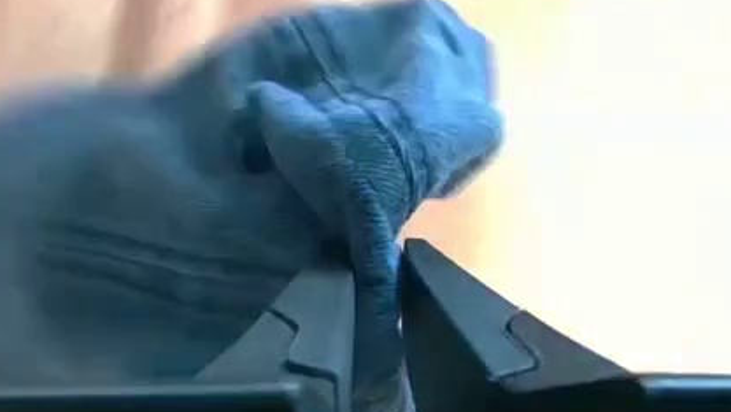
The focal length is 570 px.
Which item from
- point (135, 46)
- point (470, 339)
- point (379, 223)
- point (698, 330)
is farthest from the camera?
point (698, 330)

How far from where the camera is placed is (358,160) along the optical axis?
0.10 metres

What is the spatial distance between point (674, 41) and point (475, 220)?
14.1 cm

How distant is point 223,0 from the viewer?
242 mm

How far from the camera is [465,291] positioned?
0.08 metres

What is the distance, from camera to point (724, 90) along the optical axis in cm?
28.7

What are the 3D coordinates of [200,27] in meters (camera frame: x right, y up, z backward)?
(-0.072, 0.078, -0.238)

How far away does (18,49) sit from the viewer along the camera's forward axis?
0.727ft

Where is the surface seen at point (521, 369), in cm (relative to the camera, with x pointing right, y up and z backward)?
(1.6, -1.7, -6.3)

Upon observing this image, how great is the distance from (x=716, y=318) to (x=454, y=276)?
232mm

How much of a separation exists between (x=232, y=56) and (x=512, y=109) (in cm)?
15.6

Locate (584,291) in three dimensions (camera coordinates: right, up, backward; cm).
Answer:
(9.5, -3.7, -25.7)

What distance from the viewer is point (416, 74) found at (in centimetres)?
12.0

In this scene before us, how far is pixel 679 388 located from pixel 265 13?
0.781 ft

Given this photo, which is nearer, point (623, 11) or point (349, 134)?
point (349, 134)

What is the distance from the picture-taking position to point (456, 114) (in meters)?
0.12

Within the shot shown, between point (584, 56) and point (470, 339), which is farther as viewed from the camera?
point (584, 56)

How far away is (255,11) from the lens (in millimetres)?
244

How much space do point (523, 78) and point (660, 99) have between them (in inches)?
2.75

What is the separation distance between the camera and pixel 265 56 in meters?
0.14

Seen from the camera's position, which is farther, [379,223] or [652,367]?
[652,367]

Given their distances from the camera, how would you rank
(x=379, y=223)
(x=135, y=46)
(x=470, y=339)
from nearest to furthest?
(x=470, y=339), (x=379, y=223), (x=135, y=46)

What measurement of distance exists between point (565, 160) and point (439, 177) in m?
0.17
